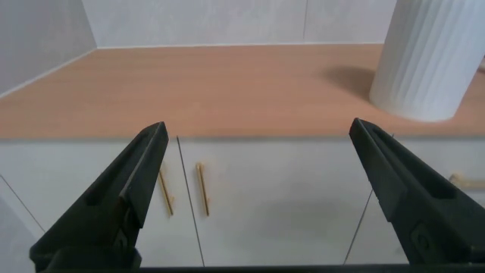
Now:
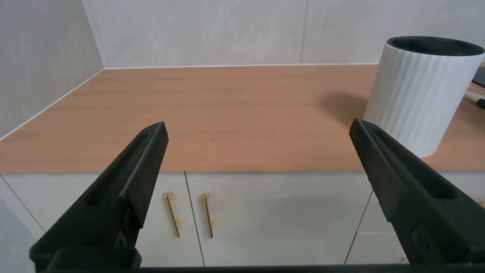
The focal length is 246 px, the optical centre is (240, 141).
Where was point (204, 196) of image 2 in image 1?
[199, 167]
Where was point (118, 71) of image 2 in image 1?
[112, 50]
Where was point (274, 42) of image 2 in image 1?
[275, 19]
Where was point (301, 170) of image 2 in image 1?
[306, 135]
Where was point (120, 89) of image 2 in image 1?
[112, 65]
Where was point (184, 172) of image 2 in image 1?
[177, 139]
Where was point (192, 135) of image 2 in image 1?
[186, 103]
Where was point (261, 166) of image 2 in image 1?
[261, 131]
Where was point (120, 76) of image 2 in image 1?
[114, 54]
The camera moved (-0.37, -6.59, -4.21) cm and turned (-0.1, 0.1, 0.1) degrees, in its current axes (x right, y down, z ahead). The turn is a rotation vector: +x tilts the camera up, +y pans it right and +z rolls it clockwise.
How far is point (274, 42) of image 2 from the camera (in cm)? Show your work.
Match in image 1: (275, 19)
Lens distortion: small
Without the rotation = (275, 19) rotated by (0.1, -0.1, -0.1) degrees = (274, 18)
Parallax in y = 18 - 42 = -24 px
Pixels from centre = 18 - 141 = -123 px
Depth = (focal length · move down - pixels from centre · move ahead) / parallax = (246 · (-6.59) - (-123) · (-4.21)) / (-24) = (-1621.14 - 517.83) / (-24) = -2138.97 / (-24) = 89.1 cm
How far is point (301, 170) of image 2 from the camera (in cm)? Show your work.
Match in image 1: (306, 135)
Lens distortion: small
Without the rotation = (306, 135) rotated by (0.1, -0.1, -0.1) degrees = (306, 134)
Parallax in y = 134 - 170 = -36 px
Pixels from centre = 134 - 141 = -7 px
Depth = (focal length · move down - pixels from centre · move ahead) / parallax = (246 · (-6.59) - (-7) · (-4.21)) / (-36) = (-1621.14 - 29.47) / (-36) = -1650.61 / (-36) = 45.9 cm
